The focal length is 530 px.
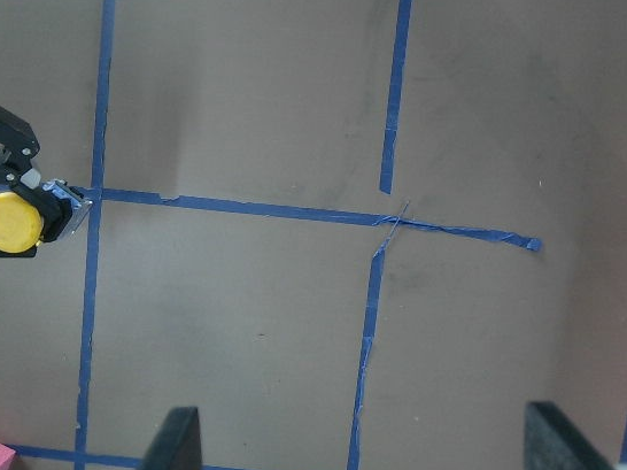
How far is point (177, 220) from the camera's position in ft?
1.483

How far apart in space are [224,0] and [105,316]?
0.933 ft

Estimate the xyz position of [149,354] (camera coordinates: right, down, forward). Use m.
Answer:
(-0.142, 0.104, 0.467)

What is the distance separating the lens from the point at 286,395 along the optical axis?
468 millimetres

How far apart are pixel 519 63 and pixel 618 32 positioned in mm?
82

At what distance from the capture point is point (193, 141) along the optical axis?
44.4 centimetres

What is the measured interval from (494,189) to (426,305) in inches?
4.43

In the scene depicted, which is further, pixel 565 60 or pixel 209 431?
pixel 209 431

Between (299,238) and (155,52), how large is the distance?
0.634 feet

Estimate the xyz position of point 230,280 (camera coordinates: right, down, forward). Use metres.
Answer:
(-0.071, 0.039, 0.457)

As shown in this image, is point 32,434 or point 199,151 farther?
point 32,434

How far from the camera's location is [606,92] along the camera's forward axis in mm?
429

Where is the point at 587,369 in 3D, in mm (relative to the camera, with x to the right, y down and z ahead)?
(235, 115, 457)

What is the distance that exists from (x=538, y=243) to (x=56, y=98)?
1.376ft

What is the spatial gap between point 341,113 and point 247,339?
0.208 m

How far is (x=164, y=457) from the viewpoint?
11.9 centimetres

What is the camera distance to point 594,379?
45.7 cm

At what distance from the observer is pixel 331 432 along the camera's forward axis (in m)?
0.470

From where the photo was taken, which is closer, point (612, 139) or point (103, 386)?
point (612, 139)

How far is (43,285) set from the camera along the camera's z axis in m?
0.463

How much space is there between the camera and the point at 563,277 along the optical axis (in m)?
0.448
